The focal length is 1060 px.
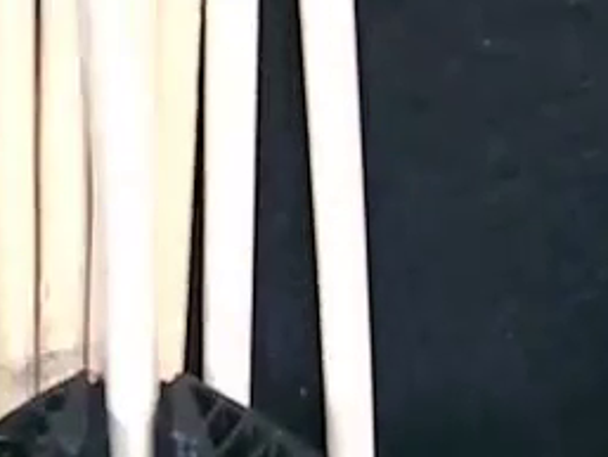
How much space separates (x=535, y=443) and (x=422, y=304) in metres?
0.025

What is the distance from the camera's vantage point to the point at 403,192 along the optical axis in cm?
12.8

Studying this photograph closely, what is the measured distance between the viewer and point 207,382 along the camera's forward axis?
130mm

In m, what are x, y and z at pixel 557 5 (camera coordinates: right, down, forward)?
(0.028, -0.025, 0.124)

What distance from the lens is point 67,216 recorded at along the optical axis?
0.125 metres

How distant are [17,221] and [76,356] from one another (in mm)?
18

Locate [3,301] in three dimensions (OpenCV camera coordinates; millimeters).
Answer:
(-36, 9, 125)

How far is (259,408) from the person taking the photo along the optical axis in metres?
0.133

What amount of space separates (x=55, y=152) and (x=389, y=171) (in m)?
0.039

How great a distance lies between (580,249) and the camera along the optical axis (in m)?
0.132

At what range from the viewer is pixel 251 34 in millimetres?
121

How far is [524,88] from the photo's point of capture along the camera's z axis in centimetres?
12.6

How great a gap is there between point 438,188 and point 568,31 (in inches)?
0.89

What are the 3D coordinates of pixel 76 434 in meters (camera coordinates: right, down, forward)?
(-0.025, 0.022, 0.114)

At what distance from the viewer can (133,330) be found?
4.81 inches

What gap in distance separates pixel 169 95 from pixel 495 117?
0.125ft

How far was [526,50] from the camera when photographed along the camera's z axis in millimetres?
125

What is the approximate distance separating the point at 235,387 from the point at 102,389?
0.054ft
